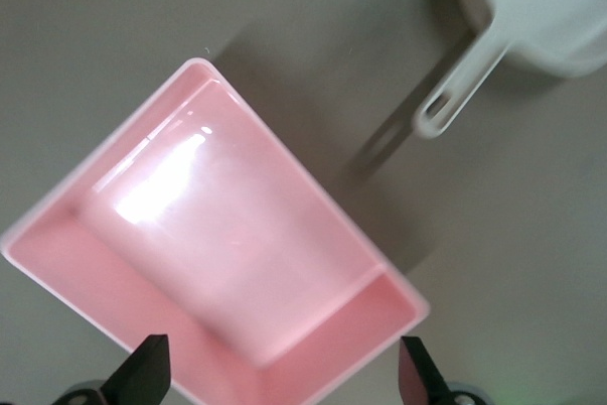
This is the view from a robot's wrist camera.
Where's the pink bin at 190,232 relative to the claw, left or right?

Hmm, left.

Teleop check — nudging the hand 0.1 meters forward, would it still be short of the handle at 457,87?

yep

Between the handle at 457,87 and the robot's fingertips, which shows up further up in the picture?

In the picture, the handle at 457,87 appears further up.

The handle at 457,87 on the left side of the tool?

nope

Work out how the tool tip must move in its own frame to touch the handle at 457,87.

You'd move 14.8 centimeters right, 16.0 centimeters up and 21.2 centimeters forward.

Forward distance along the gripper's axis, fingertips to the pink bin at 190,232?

Approx. 28.0 centimeters.

